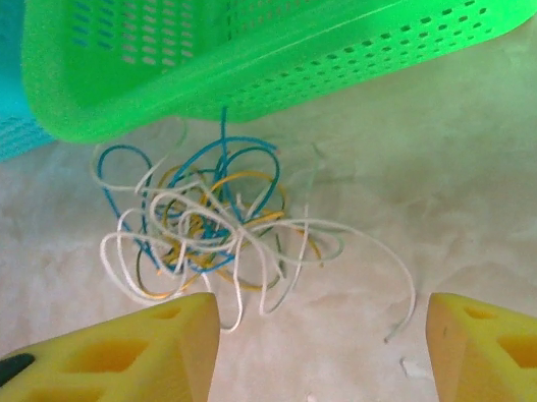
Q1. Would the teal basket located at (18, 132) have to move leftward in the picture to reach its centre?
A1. no

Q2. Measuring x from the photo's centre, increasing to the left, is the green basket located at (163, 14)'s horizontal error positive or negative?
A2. positive

